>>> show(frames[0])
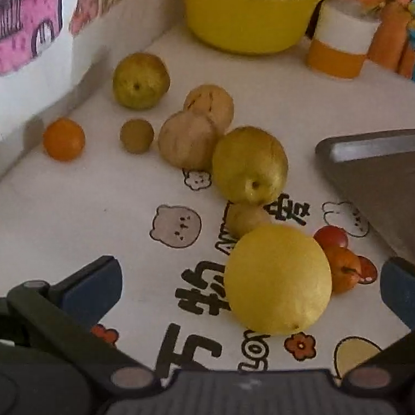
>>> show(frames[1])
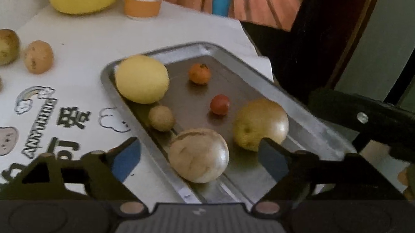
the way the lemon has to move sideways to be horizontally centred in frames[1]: right.
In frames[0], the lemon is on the right.
